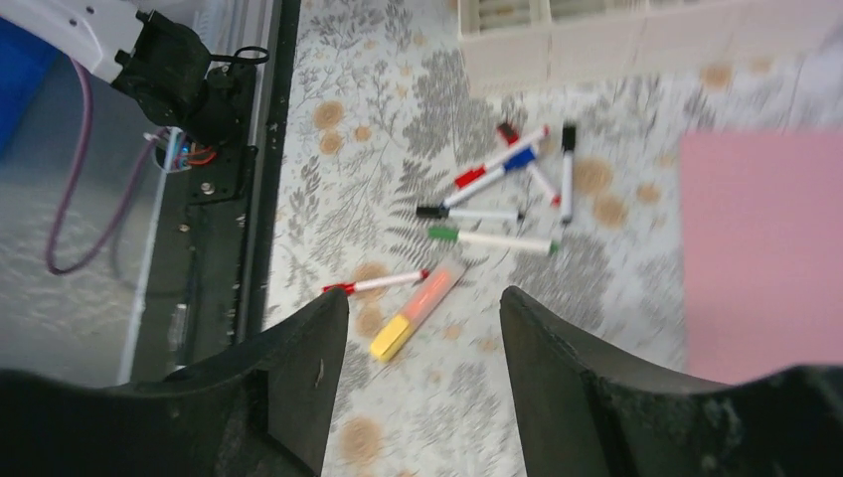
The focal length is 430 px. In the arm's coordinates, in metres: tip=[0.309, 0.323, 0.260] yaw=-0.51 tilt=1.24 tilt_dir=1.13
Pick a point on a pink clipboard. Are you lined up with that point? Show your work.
Pink clipboard: at (762, 178)
Where the gripper would land if lowered vertically: (485, 363)
Offset right in the image ≈ 0.254 m
Offset up in the image ≈ 0.150 m
Image right, in the arm's axes = (cos(yaw), sin(yaw)) = (cos(-0.51), sin(-0.51)) = (0.873, -0.488)
Image up, in the arm's axes = (-sin(yaw), cos(yaw)) = (0.488, 0.873)
Move = offset right × image right + offset up × image up = 0.254 × (0.873, -0.488) + 0.150 × (0.488, 0.873) = (0.295, 0.007) m
New position = tip + move = (0.309, 0.323) + (0.295, 0.007) = (0.604, 0.330) m
Distance to move = √(0.295² + 0.007²) = 0.295 m
Lined up (within 0.02 m)? 0.295 ≥ 0.02, so no
